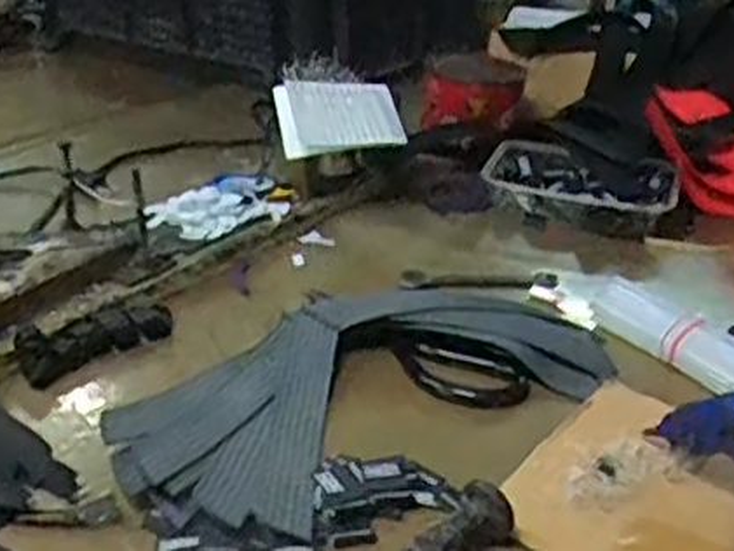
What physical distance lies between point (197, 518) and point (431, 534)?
0.410 feet

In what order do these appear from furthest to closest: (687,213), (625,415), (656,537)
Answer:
(687,213)
(625,415)
(656,537)

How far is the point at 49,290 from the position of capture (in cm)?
69.9

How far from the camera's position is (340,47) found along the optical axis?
1.19 m

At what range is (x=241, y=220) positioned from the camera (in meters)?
0.84

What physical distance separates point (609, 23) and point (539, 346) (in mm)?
594

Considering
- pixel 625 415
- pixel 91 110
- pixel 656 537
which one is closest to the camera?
pixel 656 537

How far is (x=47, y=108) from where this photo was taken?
1408 millimetres

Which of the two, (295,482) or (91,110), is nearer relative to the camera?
(295,482)

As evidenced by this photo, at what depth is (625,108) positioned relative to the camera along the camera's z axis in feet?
3.62

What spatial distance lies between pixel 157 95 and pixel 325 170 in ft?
1.79

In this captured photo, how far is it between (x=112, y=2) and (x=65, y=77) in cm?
13.9

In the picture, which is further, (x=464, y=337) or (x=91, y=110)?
(x=91, y=110)

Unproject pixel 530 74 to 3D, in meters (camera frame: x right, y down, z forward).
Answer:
(0.179, -0.220, 1.094)

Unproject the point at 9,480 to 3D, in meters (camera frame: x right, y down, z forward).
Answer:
(-0.194, 0.112, 0.553)

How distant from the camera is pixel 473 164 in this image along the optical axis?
104.8 cm

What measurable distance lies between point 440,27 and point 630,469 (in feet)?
2.87

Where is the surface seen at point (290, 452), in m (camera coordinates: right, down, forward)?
(-0.044, 0.103, 0.585)

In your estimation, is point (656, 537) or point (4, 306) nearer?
point (656, 537)

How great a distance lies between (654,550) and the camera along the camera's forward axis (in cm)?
52.2

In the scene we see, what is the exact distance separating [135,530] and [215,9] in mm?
862

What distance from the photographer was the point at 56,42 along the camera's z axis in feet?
4.54

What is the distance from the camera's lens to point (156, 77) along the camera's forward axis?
1355mm
